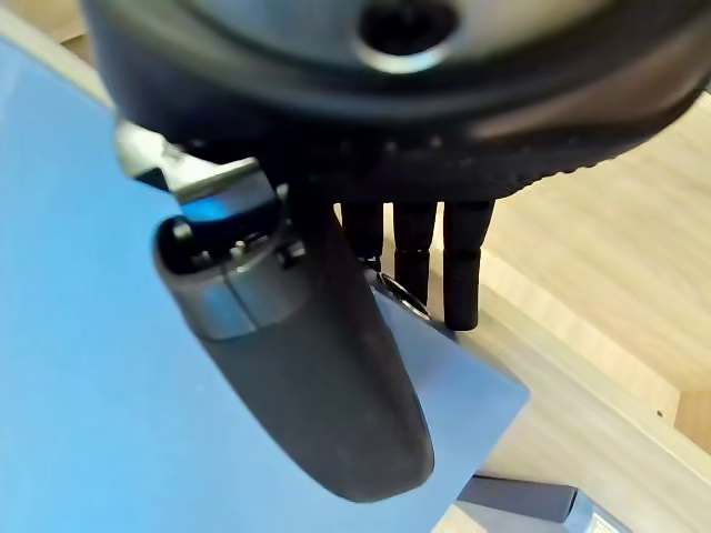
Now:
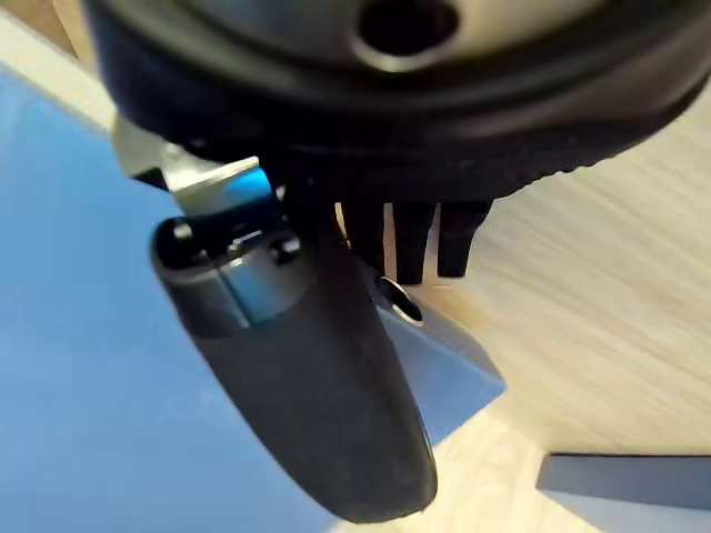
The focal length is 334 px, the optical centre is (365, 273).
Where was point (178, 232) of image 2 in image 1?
on the gripper
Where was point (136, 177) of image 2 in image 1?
on the gripper
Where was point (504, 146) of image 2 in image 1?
on the gripper
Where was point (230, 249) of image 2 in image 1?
on the gripper
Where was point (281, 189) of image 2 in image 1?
on the gripper
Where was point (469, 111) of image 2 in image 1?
on the gripper
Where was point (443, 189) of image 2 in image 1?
on the gripper
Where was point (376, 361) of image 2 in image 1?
on the gripper
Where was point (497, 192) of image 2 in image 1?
on the gripper
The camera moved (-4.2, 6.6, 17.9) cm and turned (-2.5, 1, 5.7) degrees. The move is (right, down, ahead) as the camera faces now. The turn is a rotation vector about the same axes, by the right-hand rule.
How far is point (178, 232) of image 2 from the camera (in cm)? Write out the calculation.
Match in image 1: it moves with the camera, so can't triangulate
Depth by eye ≈ 5.6 cm
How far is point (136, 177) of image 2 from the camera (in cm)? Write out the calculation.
Match in image 1: it moves with the camera, so can't triangulate
Depth by eye ≈ 5.4 cm
